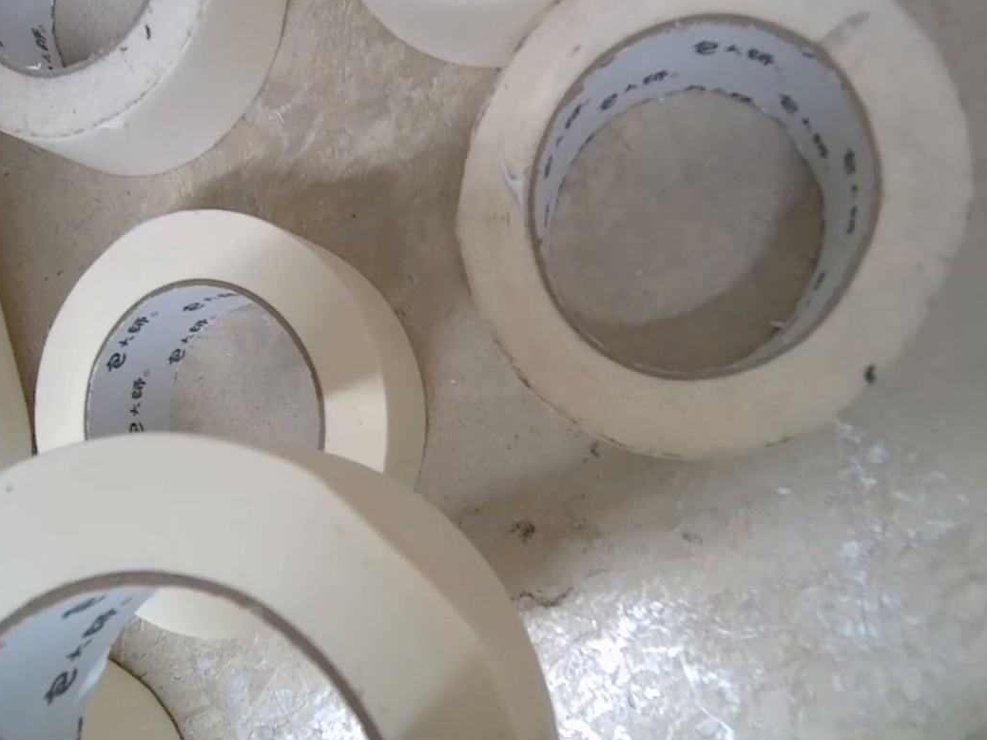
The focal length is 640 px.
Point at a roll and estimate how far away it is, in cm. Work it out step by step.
Position in the image: (737, 14)
Endpoints: (495, 88), (928, 304)
Size in pixels = sqrt((928 - 495)^2 + (304 - 88)^2) = 484 px
Real size: about 11.4 cm
Depth = focal length * real size / size in pixels = 640 * 11.4 / 484 = 15.1 cm
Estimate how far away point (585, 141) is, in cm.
19.4
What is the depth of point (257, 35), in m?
0.205
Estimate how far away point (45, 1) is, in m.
0.232
